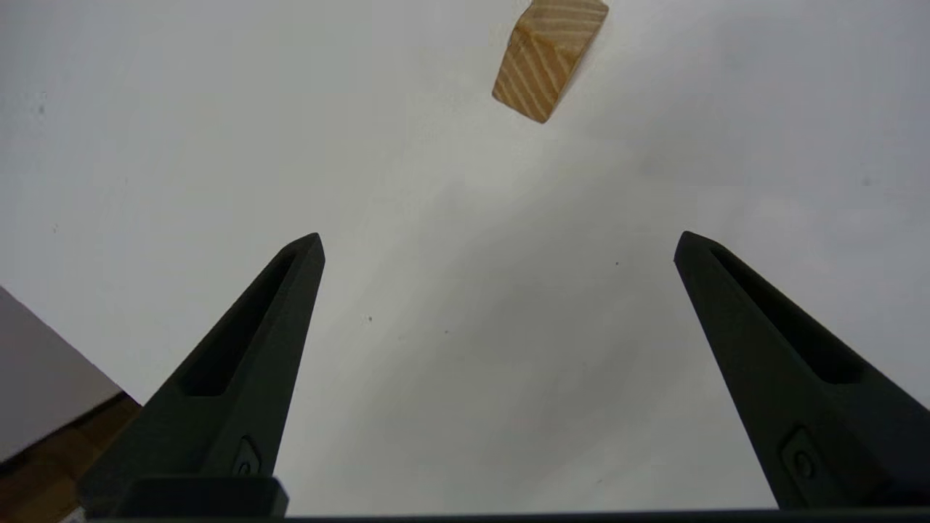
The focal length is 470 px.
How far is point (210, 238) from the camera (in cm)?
23.8
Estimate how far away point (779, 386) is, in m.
0.085
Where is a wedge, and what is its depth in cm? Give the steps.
Position in the image: (548, 59)
Edges: (513, 30), (578, 66)
Span in the image = sqrt((578 - 513)**2 + (66 - 30)**2) = 74 px
Actual span ~ 2.6 cm
Depth = focal length * actual span / span in the image = 470 * 2.6 / 74 = 16.5 cm
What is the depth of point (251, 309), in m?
0.095
